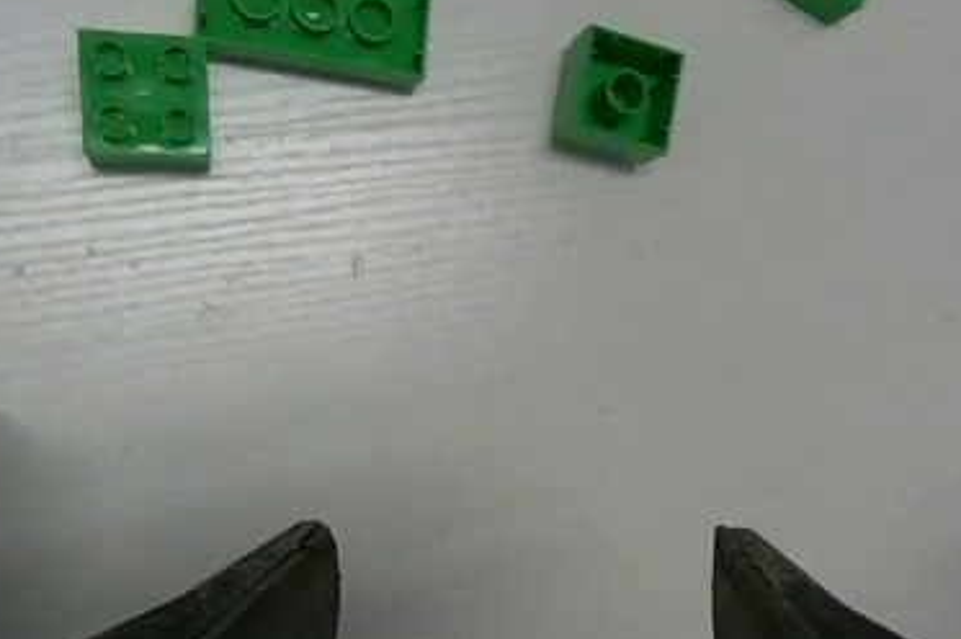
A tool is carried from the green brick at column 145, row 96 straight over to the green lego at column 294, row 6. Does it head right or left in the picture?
right
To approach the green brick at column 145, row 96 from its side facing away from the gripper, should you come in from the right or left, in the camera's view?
left
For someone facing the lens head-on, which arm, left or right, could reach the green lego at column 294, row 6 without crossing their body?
right
